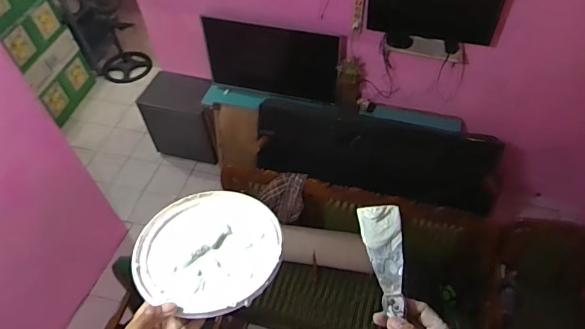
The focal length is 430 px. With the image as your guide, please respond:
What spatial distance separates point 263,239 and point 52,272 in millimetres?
2186

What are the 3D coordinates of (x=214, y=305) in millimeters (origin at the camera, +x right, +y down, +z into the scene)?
(-88, 162, 500)

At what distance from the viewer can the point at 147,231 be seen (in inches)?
22.62

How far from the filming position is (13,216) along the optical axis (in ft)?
7.92

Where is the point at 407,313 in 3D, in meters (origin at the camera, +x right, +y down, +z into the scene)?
(0.130, 0.168, 0.474)

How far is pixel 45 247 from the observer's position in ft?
8.04

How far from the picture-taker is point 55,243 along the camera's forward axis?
99.45 inches

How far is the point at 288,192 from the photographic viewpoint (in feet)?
9.16

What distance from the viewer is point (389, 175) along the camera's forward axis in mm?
2627

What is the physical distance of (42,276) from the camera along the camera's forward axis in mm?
2272

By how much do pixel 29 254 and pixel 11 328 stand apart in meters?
0.39

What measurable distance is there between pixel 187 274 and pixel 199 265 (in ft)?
0.06

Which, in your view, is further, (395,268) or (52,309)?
(52,309)

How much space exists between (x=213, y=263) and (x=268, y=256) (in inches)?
2.72

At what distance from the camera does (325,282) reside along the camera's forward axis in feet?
9.43

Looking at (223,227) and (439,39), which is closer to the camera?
(223,227)

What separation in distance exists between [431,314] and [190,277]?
28.7 cm

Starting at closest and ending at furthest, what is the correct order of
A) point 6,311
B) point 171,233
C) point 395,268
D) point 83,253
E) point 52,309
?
point 395,268 → point 171,233 → point 6,311 → point 52,309 → point 83,253

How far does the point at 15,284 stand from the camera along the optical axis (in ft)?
6.98

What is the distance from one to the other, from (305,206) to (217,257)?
226.7cm

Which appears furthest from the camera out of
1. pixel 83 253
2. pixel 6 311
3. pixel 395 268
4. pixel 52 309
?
pixel 83 253

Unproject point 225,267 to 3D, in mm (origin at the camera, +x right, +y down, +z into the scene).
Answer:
(-82, 128, 537)

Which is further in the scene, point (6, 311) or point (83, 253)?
point (83, 253)
